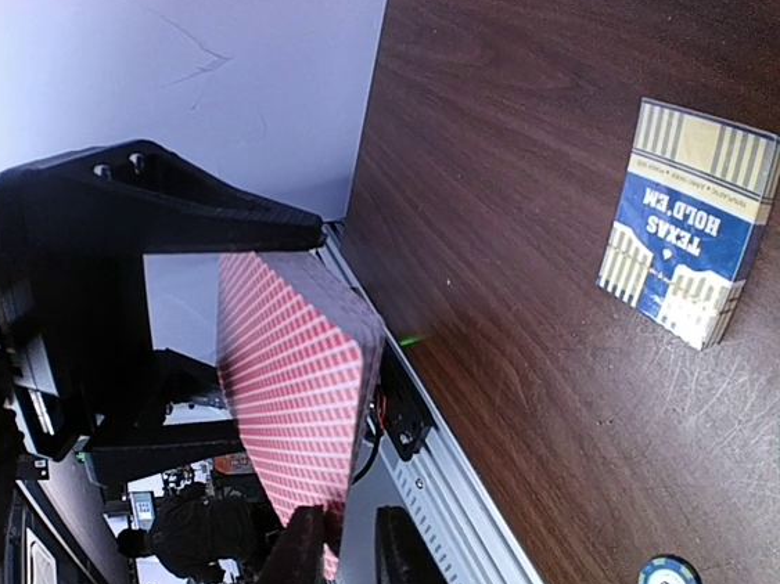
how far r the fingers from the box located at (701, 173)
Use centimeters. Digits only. 17.7
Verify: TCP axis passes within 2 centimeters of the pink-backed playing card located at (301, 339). no
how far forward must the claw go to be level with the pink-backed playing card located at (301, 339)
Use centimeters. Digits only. 2.1
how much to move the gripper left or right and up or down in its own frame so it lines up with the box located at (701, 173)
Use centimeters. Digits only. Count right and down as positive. (13.9, -6.6)
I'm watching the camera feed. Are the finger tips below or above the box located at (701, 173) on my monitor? below
